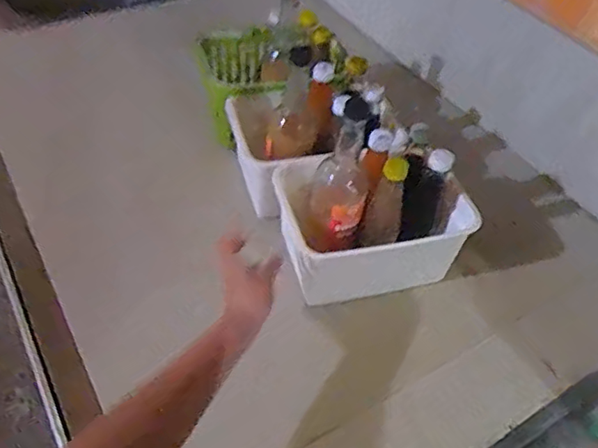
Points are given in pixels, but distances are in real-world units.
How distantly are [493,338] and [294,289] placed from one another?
29.7cm

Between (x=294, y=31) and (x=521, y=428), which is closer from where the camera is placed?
(x=521, y=428)

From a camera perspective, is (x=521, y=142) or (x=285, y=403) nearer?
(x=285, y=403)

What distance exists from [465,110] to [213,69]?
0.515 m

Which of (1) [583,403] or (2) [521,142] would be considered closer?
(1) [583,403]

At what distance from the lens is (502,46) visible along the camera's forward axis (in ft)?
3.528

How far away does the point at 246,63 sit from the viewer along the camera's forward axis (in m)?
1.046

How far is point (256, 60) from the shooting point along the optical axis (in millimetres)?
1040

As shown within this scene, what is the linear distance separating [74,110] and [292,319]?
50.9 centimetres

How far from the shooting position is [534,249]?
0.928 metres

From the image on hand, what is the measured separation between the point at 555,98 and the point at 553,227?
245 millimetres

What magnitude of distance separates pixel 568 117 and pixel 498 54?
182 mm

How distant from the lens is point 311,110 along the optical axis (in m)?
0.828

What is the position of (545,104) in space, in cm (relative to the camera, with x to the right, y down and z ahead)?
(45.7, -22.2, 103.7)

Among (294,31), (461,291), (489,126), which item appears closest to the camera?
(461,291)

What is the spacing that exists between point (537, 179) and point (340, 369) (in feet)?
1.847

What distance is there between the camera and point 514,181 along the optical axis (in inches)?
40.97

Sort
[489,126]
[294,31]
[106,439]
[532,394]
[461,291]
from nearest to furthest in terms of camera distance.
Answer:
[106,439] → [532,394] → [461,291] → [294,31] → [489,126]

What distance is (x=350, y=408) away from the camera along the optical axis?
2.347 feet

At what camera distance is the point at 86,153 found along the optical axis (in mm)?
870

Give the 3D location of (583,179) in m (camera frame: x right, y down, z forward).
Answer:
(0.517, -0.080, 1.014)

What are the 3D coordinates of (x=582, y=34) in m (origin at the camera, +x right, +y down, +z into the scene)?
(0.318, -0.213, 0.628)

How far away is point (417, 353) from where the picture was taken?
0.783 m
